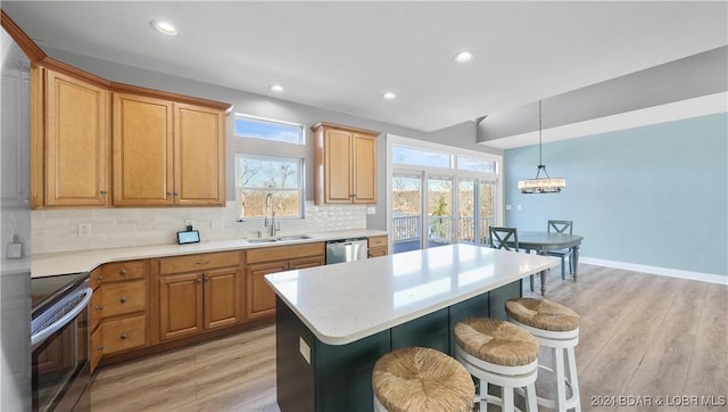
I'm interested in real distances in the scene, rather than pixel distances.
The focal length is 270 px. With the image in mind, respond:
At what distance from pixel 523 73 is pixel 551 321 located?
244cm

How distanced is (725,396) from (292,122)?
4.57 meters

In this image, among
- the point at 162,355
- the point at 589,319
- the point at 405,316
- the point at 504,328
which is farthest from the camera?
the point at 589,319

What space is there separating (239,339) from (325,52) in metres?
2.83

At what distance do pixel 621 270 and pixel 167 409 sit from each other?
7.02m

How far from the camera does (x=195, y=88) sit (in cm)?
301

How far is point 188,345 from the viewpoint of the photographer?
2.56 metres

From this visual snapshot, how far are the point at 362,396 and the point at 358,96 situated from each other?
3.11 metres

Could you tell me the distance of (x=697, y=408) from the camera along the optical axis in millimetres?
1784

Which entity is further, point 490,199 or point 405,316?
point 490,199

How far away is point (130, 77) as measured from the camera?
2.67 meters

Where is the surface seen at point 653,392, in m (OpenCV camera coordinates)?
(2.05, 1.32, 1.92)

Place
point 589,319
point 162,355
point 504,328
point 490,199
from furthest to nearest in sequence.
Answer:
point 490,199 > point 589,319 > point 162,355 > point 504,328

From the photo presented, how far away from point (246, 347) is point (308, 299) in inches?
67.6

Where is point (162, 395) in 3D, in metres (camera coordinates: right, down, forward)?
(-1.42, 1.33, 1.90)

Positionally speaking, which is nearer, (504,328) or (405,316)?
(405,316)

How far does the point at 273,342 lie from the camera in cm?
262

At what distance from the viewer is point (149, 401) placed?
1850 millimetres

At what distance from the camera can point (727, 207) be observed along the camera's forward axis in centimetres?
427

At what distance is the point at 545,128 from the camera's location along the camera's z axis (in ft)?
17.0

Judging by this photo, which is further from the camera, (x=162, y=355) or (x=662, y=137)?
(x=662, y=137)

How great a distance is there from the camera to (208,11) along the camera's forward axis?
1879mm

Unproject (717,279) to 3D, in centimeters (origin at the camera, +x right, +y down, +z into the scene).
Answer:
(565, 117, 434)
